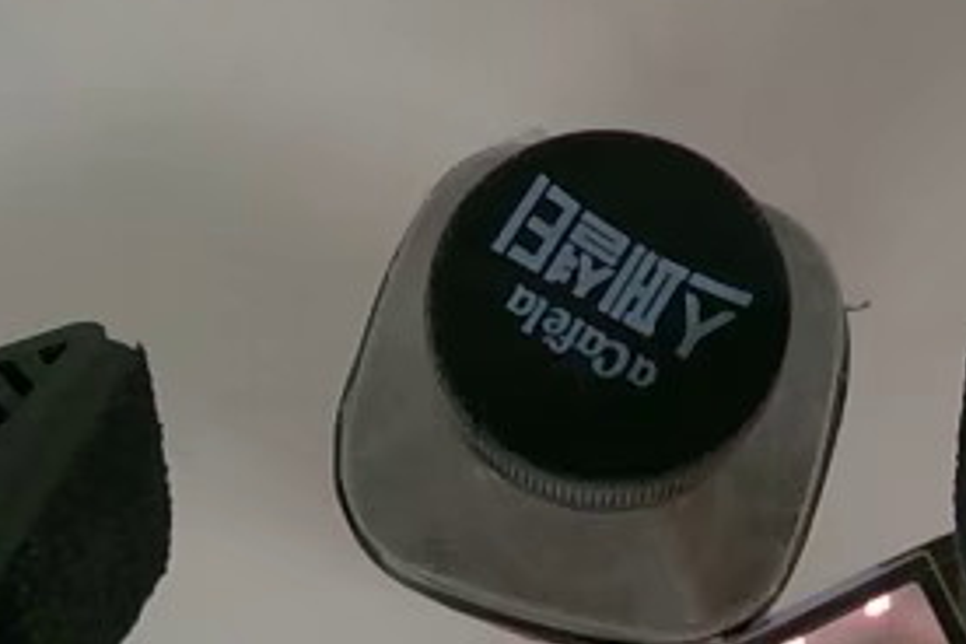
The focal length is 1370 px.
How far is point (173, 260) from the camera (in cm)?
30.9
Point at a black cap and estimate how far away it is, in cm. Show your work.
Position in the image: (610, 306)
Opposite edges: (476, 440), (734, 182)
Size in pixels = √((734 - 476)² + (440 - 182)²) = 365 px
True size ≈ 3.9 cm
Distance = focal length · true size / size in pixels = 1370 · 3.9 / 365 = 14.6 cm
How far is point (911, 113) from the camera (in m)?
0.331
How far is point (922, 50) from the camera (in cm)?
33.7
